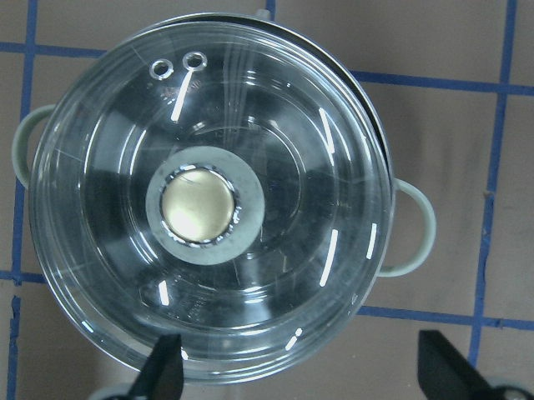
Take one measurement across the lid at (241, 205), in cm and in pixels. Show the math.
True size: about 24.0 cm
Edge pixels: (37, 154), (385, 241)
Size in pixels = sqrt((385 - 37)^2 + (241 - 154)^2) = 359 px
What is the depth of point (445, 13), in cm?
38.5
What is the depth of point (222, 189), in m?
0.204
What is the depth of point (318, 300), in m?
0.277
